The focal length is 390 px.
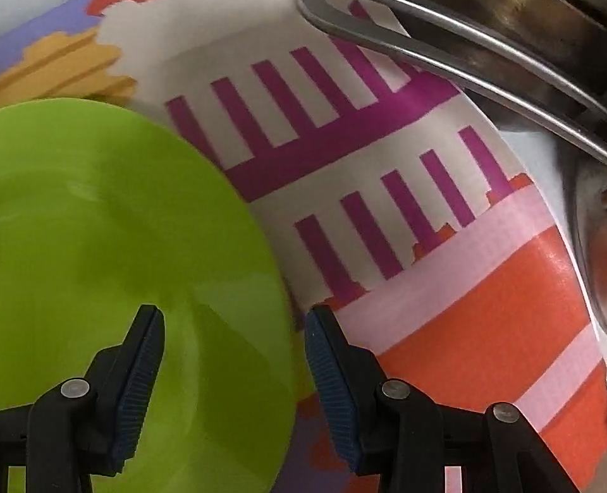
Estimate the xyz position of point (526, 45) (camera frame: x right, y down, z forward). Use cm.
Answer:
(8.8, -7.1, 11.5)

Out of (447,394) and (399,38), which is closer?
(399,38)

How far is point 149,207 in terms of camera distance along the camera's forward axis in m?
0.133

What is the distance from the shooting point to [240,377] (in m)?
0.124

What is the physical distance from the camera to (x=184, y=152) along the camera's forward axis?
13.4 centimetres

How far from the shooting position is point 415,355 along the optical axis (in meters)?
0.150

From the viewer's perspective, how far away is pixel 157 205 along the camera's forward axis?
133mm

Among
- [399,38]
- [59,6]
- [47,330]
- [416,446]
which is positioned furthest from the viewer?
[59,6]

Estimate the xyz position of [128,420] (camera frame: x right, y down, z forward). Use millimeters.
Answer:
(-36, 39, 73)

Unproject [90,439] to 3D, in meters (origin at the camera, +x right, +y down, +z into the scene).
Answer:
(-0.040, 0.040, 0.062)

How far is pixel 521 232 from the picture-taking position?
0.544 feet

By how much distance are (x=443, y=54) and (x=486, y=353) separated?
121 millimetres

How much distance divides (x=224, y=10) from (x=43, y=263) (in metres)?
0.152

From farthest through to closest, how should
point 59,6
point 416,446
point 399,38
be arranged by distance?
point 59,6
point 399,38
point 416,446

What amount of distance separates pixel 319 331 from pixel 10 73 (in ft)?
0.637

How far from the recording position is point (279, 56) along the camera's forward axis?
0.172 m

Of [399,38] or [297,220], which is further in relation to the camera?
[297,220]

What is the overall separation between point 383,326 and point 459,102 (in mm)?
99

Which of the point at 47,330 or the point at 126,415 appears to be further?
the point at 47,330

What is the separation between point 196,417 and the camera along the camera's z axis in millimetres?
124

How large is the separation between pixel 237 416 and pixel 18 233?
11.6cm

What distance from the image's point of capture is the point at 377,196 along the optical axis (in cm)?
16.3

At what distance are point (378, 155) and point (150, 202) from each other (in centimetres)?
9.8
